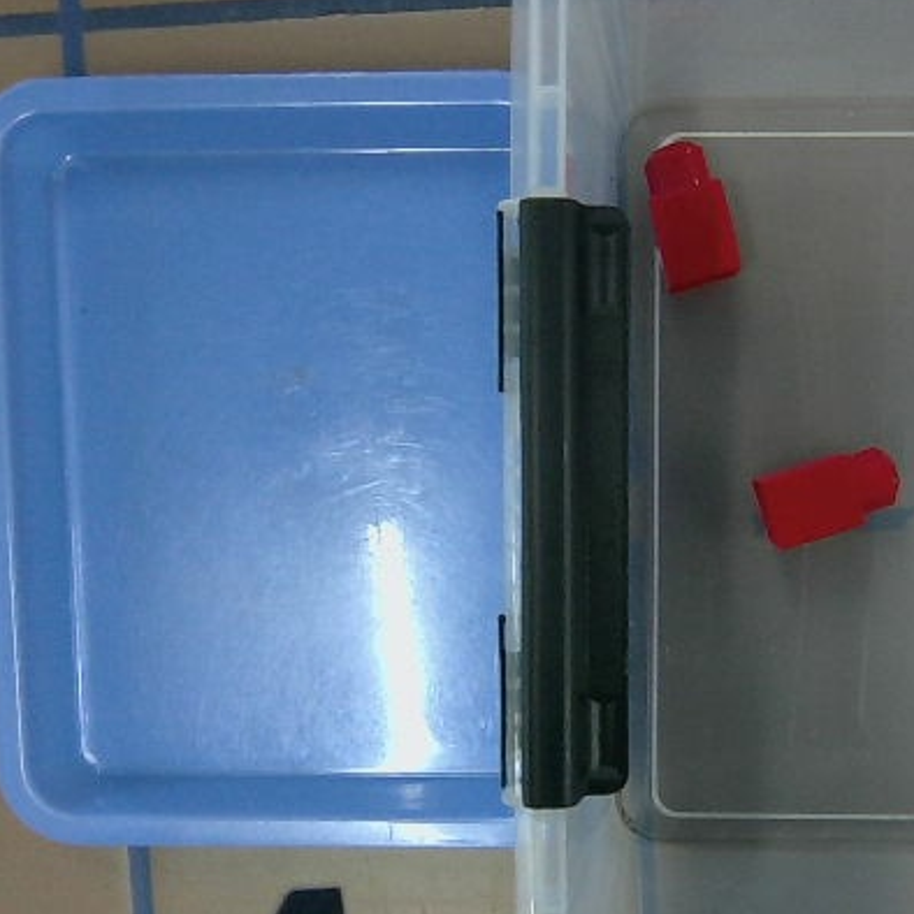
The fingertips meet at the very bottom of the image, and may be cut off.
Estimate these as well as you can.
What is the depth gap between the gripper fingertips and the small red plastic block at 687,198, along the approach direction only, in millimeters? 292 mm or so.
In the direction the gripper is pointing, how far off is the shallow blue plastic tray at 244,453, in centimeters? Around 33.4 cm forward.
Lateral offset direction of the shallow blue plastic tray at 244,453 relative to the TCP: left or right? Left for the shallow blue plastic tray at 244,453.
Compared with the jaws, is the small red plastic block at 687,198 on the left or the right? My answer: right.
